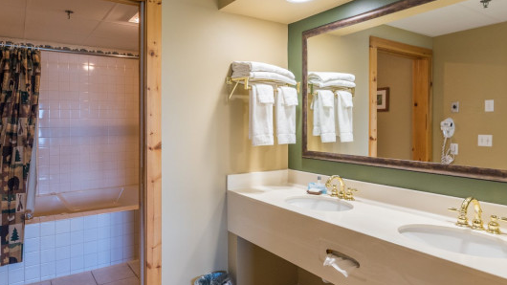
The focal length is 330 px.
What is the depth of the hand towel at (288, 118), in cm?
222.9
